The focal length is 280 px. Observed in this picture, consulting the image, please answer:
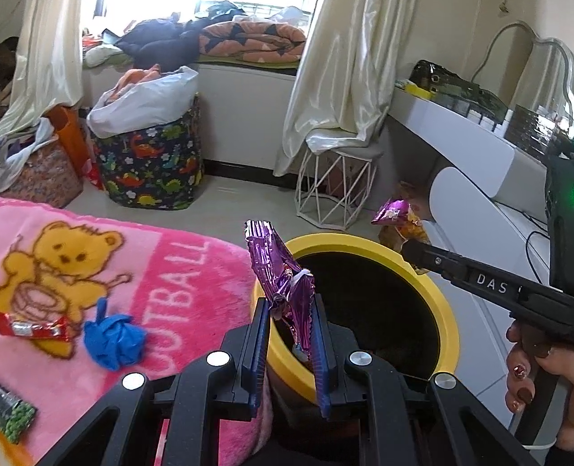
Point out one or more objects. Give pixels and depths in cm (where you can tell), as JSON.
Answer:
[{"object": "white desk", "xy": [465, 148], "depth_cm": 62.3}, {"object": "crumpled purple foil wrapper", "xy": [281, 279], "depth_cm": 11.4}, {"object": "white wire stool", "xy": [338, 189]}, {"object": "red wrapper", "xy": [32, 328]}, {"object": "green packet", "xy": [2, 407]}, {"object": "yellow-rimmed black bin", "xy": [434, 296], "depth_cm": 35.1}]

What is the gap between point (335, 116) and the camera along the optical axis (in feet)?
4.026

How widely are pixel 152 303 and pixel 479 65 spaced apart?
1.820m

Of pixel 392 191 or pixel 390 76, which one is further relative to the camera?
pixel 392 191

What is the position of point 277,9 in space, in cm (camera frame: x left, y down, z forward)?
(6.5, -166.1, 154.8)

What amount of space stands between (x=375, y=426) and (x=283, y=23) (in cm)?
153.6

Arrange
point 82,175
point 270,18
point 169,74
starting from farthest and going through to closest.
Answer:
point 82,175
point 270,18
point 169,74

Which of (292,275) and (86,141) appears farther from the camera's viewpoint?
(86,141)

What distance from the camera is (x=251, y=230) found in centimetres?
13.5

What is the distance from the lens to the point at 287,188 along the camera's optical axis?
1.602 metres

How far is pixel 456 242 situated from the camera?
0.639 metres

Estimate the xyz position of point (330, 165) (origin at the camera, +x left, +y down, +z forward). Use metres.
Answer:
(-0.205, -0.322, 1.275)

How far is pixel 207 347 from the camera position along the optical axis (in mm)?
258

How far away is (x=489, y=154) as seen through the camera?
20.75 inches

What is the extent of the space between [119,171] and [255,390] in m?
1.242

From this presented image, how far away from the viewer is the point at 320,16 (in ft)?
2.970

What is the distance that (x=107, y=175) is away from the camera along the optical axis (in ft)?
3.463

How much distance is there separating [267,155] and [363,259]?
1187 mm
